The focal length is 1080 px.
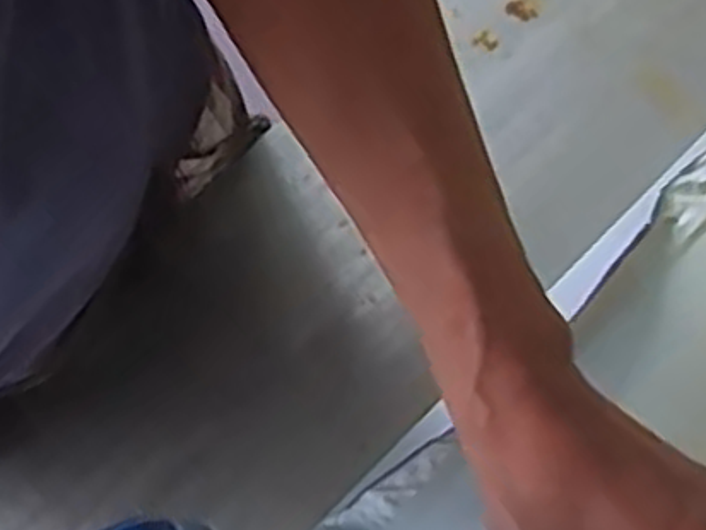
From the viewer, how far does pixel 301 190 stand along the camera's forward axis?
22.74 inches

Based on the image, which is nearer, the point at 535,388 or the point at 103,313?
the point at 535,388

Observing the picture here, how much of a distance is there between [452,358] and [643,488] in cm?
7.7

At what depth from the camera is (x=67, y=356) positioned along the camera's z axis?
0.560 m

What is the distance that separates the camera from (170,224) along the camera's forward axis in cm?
56.8

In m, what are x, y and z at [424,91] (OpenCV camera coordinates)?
(0.025, -0.060, 0.374)

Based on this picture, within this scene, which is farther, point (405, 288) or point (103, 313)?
point (103, 313)

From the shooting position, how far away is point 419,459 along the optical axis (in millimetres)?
467

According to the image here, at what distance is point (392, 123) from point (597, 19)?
0.928ft

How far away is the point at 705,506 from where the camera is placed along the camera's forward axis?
1.181 feet

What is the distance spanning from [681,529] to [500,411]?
0.071 m

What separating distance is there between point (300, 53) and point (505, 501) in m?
0.165

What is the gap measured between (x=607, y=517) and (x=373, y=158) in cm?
14.2

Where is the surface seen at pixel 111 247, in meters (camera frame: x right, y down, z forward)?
(-0.096, -0.007, 0.443)

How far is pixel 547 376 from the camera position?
368 mm

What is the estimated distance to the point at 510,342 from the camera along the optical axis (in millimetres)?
368

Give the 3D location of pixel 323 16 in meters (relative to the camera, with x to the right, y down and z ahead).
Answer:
(-0.009, -0.082, 0.358)

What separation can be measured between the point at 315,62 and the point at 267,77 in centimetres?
3.3

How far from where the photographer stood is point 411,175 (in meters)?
0.363

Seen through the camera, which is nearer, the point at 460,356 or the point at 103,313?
the point at 460,356

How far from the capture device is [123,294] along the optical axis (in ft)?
1.858
